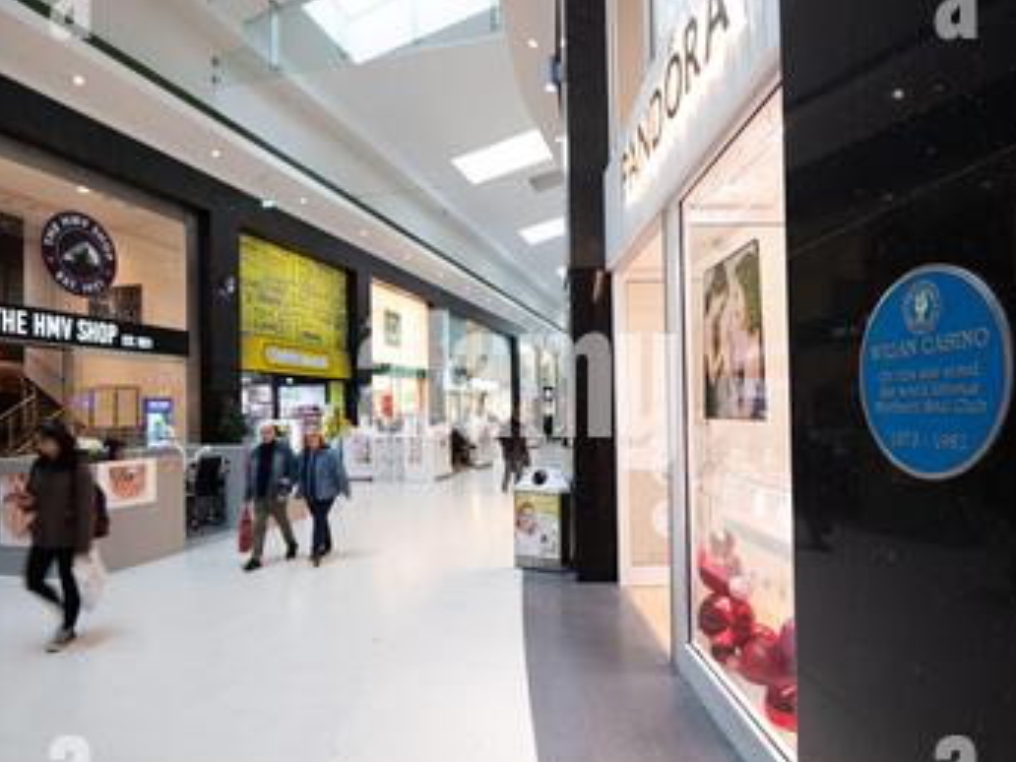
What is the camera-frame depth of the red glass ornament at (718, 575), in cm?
329.9
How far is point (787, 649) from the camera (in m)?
2.60
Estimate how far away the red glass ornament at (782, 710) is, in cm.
249.0
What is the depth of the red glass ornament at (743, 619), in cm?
304.5
